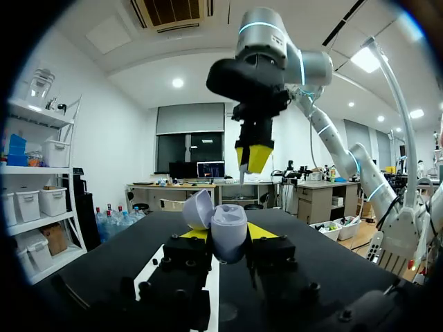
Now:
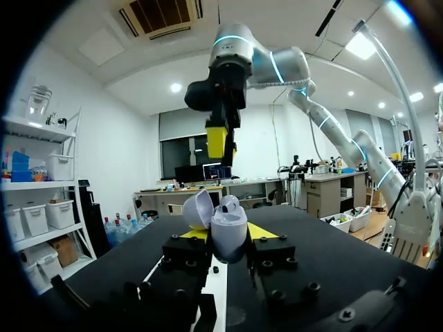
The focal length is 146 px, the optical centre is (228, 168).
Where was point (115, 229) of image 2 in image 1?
[106, 220]
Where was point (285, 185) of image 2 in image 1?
[277, 188]
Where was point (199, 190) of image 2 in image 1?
[193, 188]
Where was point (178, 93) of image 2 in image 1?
[180, 88]
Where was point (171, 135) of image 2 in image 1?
[168, 130]
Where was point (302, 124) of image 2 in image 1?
[300, 129]
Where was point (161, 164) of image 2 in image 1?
[156, 158]
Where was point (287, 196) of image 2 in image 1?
[279, 200]
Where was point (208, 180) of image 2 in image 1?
[201, 178]
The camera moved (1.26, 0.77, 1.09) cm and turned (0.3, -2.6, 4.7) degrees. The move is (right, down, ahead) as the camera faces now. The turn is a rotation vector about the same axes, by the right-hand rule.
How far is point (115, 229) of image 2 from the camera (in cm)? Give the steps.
In image 1: (106, 220)
Lens distortion: too large to triangulate
Estimated depth ≈ 120.3 cm
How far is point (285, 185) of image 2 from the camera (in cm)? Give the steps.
In image 1: (277, 188)
Lens distortion: small
With the camera's turn undone = (277, 188) rotated by (-0.3, 2.6, -4.7) degrees = (286, 185)
Shift in x = 286 - 285 = 1 px, too small to triangulate
Estimated depth ≈ 254.4 cm
